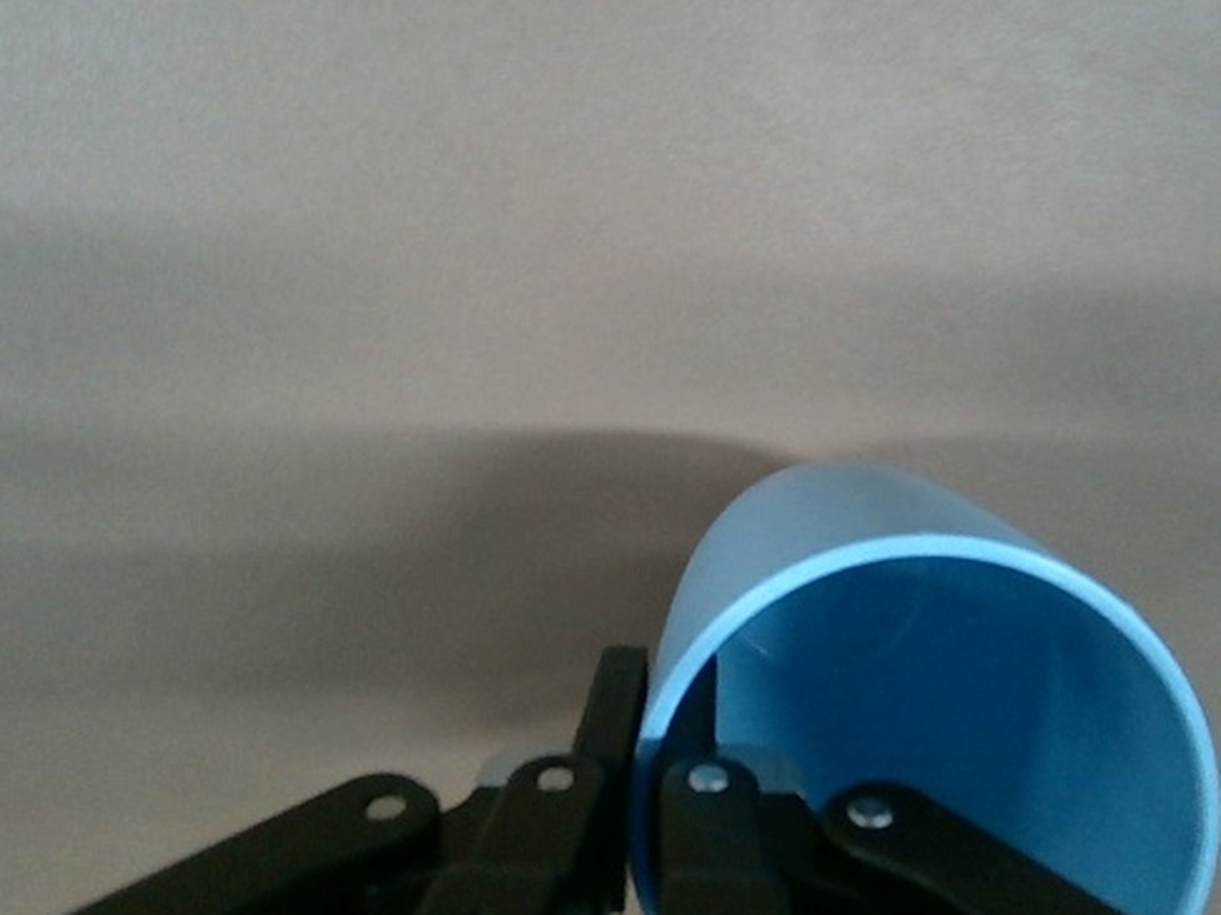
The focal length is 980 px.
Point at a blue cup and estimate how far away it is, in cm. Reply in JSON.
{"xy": [891, 635], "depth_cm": 22.4}
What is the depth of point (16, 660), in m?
0.214
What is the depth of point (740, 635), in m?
0.231
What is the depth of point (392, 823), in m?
0.107
